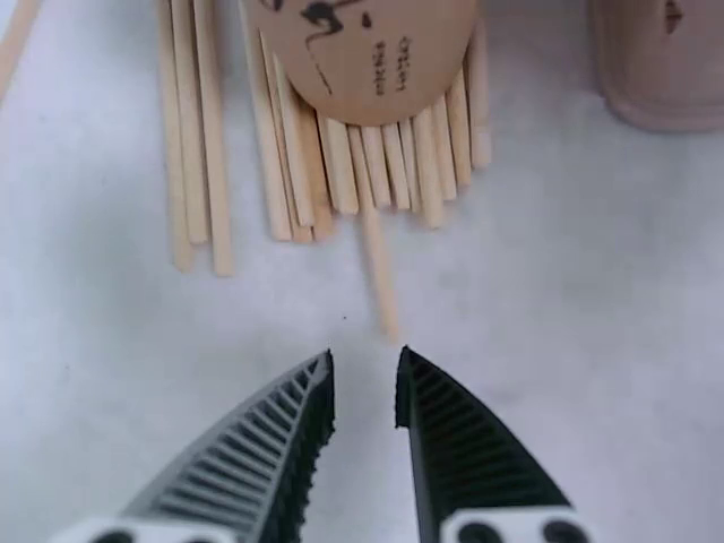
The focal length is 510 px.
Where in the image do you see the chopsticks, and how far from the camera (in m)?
[338, 170], 0.170 m

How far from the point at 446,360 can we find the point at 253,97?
11.4cm

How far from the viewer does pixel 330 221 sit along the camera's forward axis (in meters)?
0.181

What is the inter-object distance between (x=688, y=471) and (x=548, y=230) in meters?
0.096

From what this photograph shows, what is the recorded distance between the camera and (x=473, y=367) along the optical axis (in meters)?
0.185

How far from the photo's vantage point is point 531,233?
0.603 ft

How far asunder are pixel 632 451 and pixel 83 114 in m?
0.228

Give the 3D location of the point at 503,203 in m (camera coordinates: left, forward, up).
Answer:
(-0.053, 0.180, 0.022)

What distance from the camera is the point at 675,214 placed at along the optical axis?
0.573 ft

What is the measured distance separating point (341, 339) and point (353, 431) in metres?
0.035

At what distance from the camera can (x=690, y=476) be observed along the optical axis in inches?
6.96

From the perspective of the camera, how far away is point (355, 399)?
0.624ft

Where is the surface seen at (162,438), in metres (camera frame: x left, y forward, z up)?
(0.072, 0.196, -0.065)

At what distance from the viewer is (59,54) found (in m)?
0.184

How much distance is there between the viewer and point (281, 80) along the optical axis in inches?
6.77
